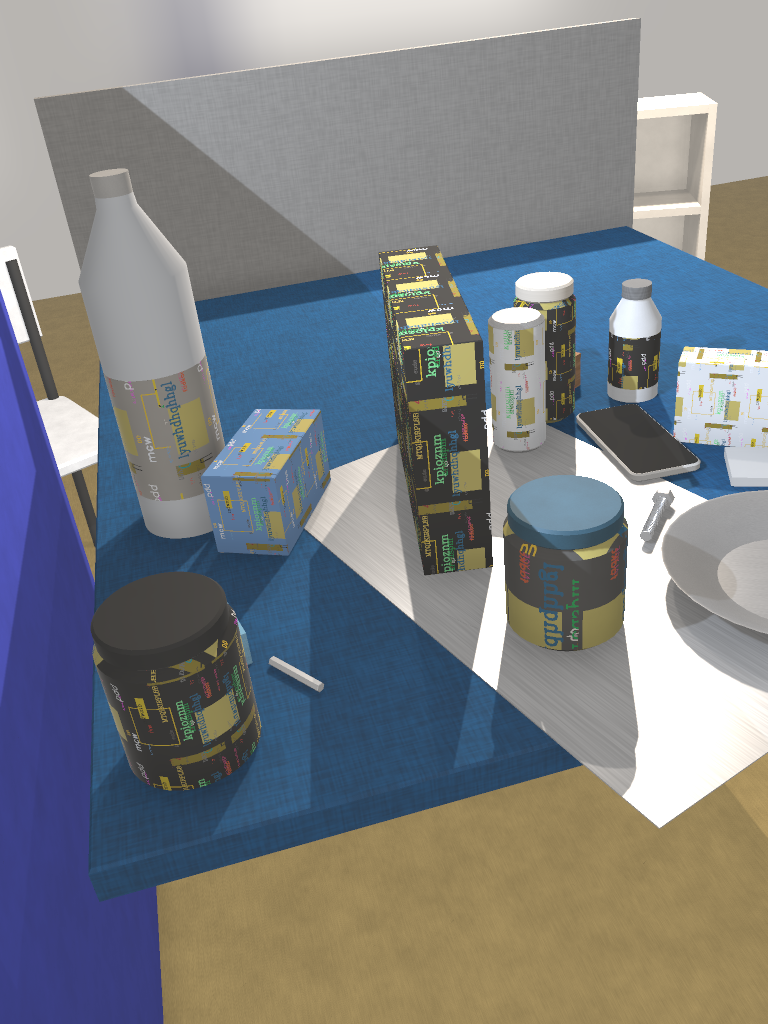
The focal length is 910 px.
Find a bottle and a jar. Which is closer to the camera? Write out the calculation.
Bottle: at (151, 358), depth ≈ 74.2 cm
Jar: at (565, 562), depth ≈ 59.8 cm
Depths: 59.8 < 74.2
Closer: jar
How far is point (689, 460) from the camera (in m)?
0.841
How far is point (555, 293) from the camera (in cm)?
87.9
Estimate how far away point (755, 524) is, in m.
0.738
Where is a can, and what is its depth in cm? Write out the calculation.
Location: (517, 379)
Endpoints: (516, 307), (518, 452)
Apparent size = √((518 − 516)² + (452 − 307)²) = 145 px
Physical size ≈ 14.0 cm
Depth = focal length × physical size ÷ apparent size = 910 × 14.0 ÷ 145 = 87.9 cm
